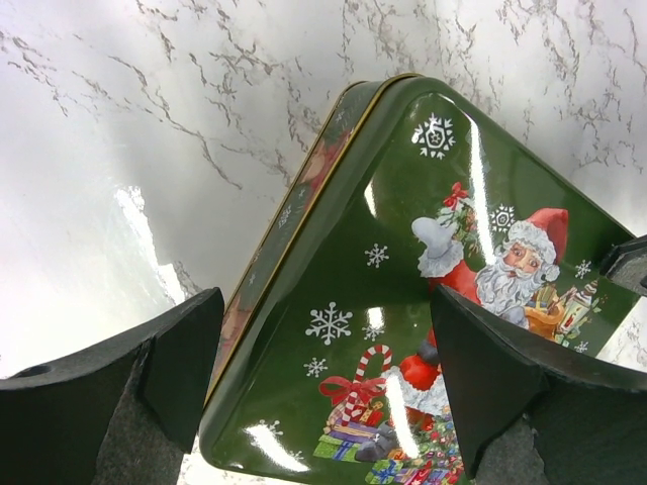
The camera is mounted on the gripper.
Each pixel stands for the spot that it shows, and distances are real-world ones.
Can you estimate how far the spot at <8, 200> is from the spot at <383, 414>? 0.177 m
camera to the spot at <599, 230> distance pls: 0.169 m
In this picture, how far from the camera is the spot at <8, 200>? 0.157 m
